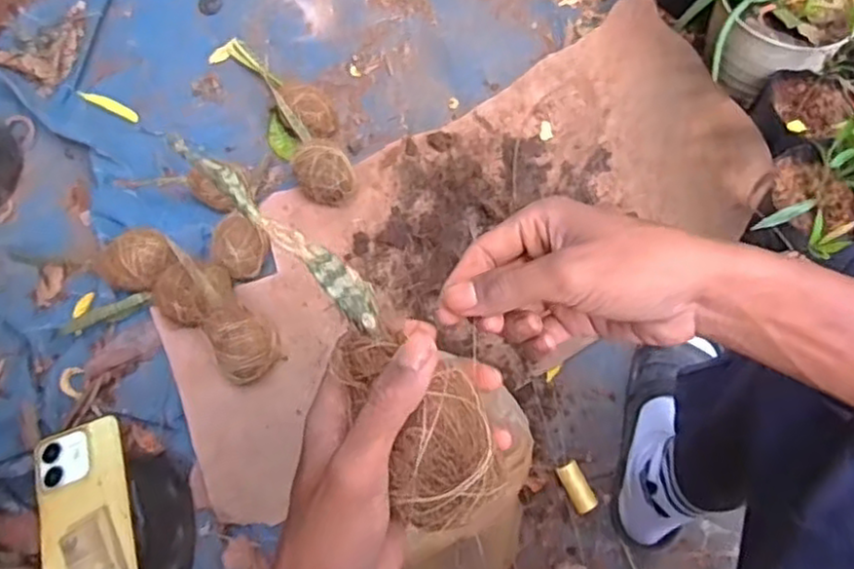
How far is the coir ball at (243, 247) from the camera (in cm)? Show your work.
Edges: (215, 228), (263, 273)
Actual span ~ 8.4 cm
Apparent span = sqrt((263 - 215)**2 + (273 - 228)**2) = 66 px
Focal length ~ 700 px
Distance = focal length * actual span / apparent span = 700 * 8.4 / 66 = 89.1 cm
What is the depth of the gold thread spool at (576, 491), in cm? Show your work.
Edges: (565, 463), (590, 512)
Actual span ~ 6.2 cm
Apparent span = sqrt((590 - 565)**2 + (512 - 463)**2) = 55 px
Distance = focal length * actual span / apparent span = 700 * 6.2 / 55 = 78.9 cm
